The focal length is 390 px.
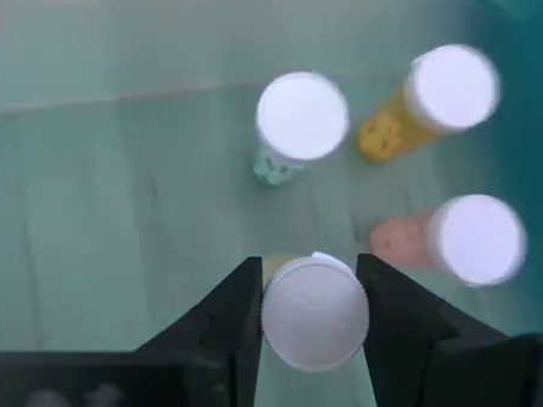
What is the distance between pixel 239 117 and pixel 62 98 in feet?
0.257

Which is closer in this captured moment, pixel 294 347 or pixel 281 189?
pixel 294 347

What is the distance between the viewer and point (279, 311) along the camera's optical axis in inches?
3.30

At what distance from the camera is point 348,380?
0.171 meters

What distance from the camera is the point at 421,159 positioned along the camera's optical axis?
19.1 cm

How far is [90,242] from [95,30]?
0.096 m

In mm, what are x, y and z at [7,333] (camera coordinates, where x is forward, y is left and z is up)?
(152, 107, -53)

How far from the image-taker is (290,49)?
0.189 meters

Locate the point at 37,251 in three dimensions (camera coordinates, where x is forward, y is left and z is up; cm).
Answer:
(15.8, 9.8, -2.0)

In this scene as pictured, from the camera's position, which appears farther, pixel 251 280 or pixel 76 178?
pixel 76 178

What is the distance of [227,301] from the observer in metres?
0.077

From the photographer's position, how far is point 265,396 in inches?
6.50

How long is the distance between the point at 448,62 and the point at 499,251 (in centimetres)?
6.4

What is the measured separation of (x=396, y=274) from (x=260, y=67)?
5.14 inches

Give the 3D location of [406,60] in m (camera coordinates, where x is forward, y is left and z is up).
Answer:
(0.197, -0.068, 0.072)

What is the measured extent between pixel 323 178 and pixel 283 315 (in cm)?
10.6

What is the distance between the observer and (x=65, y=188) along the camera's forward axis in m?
0.163

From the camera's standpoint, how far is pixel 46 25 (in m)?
0.169

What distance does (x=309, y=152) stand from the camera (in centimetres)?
11.7

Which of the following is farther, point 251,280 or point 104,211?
point 104,211

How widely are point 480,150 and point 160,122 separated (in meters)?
0.154
